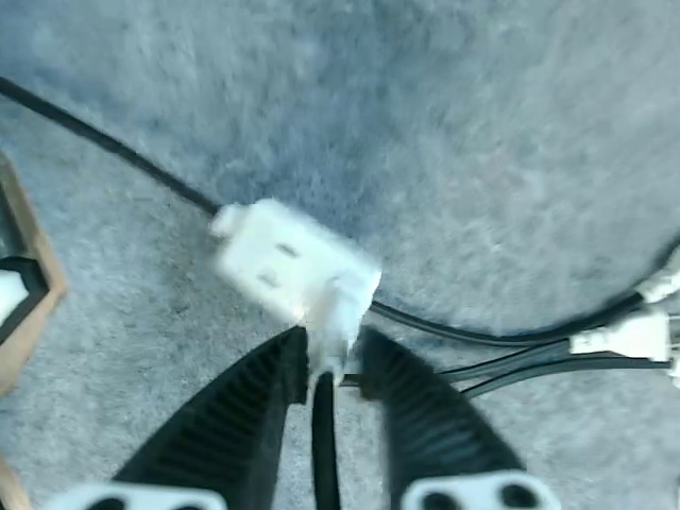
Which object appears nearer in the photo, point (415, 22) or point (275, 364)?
point (275, 364)

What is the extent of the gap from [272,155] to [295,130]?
0.014m

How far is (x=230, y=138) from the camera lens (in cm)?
18.6

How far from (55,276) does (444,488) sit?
17.1 centimetres

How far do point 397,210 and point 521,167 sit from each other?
0.055 m

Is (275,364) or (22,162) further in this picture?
(22,162)

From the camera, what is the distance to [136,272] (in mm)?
189

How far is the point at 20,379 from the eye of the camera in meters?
0.190

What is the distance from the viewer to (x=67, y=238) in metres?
0.184

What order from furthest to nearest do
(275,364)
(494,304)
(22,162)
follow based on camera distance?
(494,304), (22,162), (275,364)

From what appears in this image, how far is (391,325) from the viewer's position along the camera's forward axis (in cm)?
20.6

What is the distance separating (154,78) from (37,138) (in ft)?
0.159

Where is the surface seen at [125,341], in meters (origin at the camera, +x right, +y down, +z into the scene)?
(-0.090, 0.035, 0.193)

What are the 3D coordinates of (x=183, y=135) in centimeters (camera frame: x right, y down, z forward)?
(-6.4, -4.6, 18.4)

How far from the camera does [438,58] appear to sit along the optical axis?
19.1 centimetres

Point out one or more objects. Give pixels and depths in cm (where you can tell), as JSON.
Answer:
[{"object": "white outlet socket", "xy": [278, 260], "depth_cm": 16.0}, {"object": "white two-prong plug", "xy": [338, 308]}]

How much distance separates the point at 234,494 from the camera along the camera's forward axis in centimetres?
7.8

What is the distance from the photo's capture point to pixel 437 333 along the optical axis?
0.207 m
